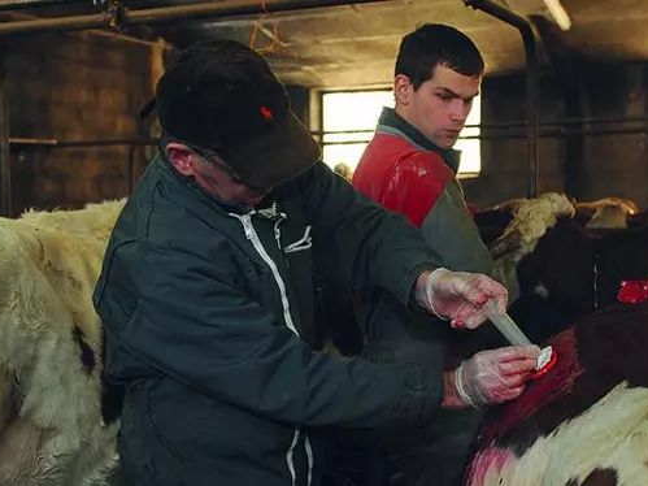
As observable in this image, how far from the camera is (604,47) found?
26.3 feet

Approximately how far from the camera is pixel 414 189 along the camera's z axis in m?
2.17

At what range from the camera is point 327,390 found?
1.55 meters

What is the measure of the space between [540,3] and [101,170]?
384 cm

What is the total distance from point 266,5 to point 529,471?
1.67 metres

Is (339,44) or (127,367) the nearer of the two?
(127,367)

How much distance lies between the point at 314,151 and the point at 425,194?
49 cm

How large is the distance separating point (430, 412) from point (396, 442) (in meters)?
0.92

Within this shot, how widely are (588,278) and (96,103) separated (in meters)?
5.90

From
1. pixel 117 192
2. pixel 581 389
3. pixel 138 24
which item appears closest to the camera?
pixel 581 389

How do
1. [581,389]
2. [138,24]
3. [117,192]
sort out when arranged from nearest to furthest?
[581,389] < [138,24] < [117,192]

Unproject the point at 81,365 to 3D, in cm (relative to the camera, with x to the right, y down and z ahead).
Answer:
(-58, 29, 227)

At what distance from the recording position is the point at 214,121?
1.62 metres

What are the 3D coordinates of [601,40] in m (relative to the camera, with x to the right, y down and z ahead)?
(2.37, -1.73, 7.86)

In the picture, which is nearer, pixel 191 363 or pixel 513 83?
pixel 191 363

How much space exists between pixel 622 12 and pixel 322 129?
3539 millimetres

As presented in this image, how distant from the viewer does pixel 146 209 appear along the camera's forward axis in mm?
1739

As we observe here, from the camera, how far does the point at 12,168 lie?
7044 millimetres

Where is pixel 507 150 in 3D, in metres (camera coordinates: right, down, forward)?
(1.78, -0.91, 9.02)

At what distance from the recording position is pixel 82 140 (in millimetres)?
7008

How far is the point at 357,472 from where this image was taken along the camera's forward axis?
2503 millimetres

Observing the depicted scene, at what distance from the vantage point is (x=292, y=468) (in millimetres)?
1777

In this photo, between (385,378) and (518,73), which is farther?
(518,73)
